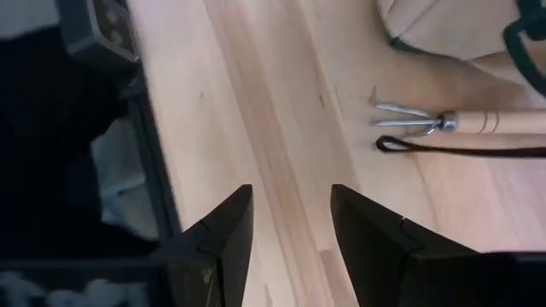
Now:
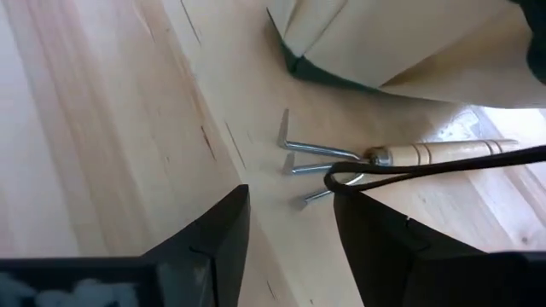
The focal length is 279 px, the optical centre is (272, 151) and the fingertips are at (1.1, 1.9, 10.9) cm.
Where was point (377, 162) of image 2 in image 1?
[445, 124]
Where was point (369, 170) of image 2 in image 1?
[438, 128]
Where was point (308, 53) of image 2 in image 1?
[402, 35]
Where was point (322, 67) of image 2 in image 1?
[415, 46]
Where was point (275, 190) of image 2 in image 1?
[365, 134]
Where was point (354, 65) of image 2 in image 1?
[443, 44]
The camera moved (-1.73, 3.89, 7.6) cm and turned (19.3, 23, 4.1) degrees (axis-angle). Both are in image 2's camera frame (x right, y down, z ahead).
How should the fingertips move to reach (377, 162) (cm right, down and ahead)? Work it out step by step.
Same point in image 1: (445, 124)
Lens distortion: small
With the camera's turn undone = (445, 124) rotated by (-19.3, -23, -4.1) degrees = (317, 210)
Shift in x = 317 - 377 = -60 px
Pixels from centre = 317 - 272 = 45 px
Depth = (focal length * move right - pixels from centre * move ahead) / shift = (279 * (-1.73) - 45 * 7.6) / (-60) = (-482.67 - 342) / (-60) = -824.67 / (-60) = 13.7 cm
Right of the camera = (x - centre x) * depth / focal length = (377 - 272) * 13.7 / 279 = 5.2 cm
Down from the camera = (y - centre y) * depth / focal length = (162 - 151) * 13.7 / 279 = 0.5 cm
From the fingertips = (right, down, depth) - fingertips = (5.2, 0.5, 13.7) - (1.1, 1.9, 10.9) = (4.1, -1.4, 2.8) cm
Between the fingers? no
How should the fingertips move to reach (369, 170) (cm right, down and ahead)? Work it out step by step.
Same point in image 1: (438, 128)
Lens distortion: small
With the camera's turn undone = (438, 128) rotated by (-19.3, -23, -4.1) degrees = (313, 215)
Shift in x = 313 - 369 = -56 px
Pixels from centre = 313 - 272 = 41 px
Depth = (focal length * move right - pixels from centre * move ahead) / shift = (279 * (-1.73) - 41 * 7.6) / (-56) = (-482.67 - 311.6) / (-56) = -794.27 / (-56) = 14.2 cm
Right of the camera = (x - centre x) * depth / focal length = (369 - 272) * 14.2 / 279 = 4.9 cm
Down from the camera = (y - centre y) * depth / focal length = (170 - 151) * 14.2 / 279 = 1.0 cm
From the fingertips = (right, down, depth) - fingertips = (4.9, 1.0, 14.2) - (1.1, 1.9, 10.9) = (3.8, -0.9, 3.3) cm
Between the fingers? no
